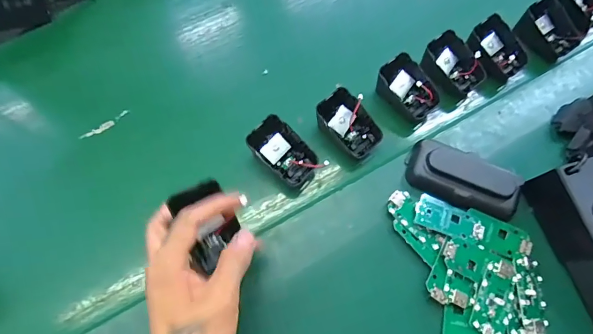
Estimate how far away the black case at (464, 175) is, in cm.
36.4
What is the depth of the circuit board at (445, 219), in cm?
35.4
